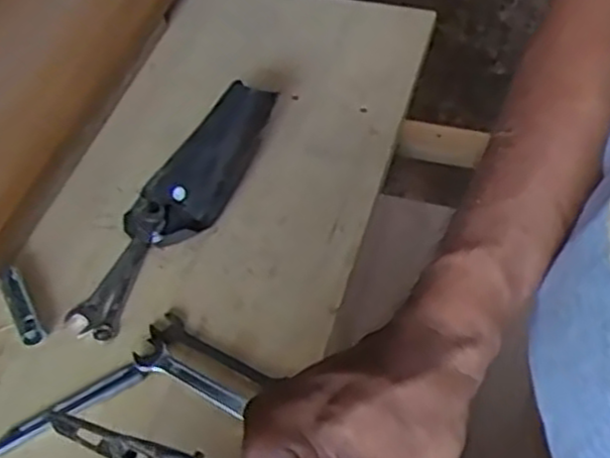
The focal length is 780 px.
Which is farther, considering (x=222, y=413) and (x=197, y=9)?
(x=197, y=9)

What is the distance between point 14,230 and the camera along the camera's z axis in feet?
2.184

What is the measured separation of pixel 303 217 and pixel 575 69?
1.245ft

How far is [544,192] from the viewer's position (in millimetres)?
325

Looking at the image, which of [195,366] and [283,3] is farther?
[283,3]

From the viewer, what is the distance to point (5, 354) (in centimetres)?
61.7

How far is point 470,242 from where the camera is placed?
0.323 metres

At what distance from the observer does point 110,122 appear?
0.764 m

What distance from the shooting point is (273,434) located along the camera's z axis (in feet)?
0.966

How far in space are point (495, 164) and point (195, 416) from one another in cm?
32.5

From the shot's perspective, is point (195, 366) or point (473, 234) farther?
point (195, 366)

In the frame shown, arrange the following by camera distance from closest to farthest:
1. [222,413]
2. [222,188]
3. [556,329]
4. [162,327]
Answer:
[556,329] < [222,413] < [162,327] < [222,188]

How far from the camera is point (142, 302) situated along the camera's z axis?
25.12 inches

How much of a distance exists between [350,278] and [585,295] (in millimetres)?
369

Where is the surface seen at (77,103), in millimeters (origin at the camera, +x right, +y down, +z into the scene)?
(-249, -137, 855)

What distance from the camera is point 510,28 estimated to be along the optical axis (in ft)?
6.645

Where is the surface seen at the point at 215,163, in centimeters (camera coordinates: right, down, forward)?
(-7.9, -5.8, 69.3)

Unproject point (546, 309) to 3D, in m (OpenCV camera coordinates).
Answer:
(0.096, 0.032, 0.309)

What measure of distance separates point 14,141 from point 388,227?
1.367 feet

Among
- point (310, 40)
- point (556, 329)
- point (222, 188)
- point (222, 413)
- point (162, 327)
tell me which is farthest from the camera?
point (310, 40)

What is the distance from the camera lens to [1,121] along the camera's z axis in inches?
31.62

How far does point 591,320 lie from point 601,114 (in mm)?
101

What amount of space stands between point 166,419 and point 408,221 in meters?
0.254
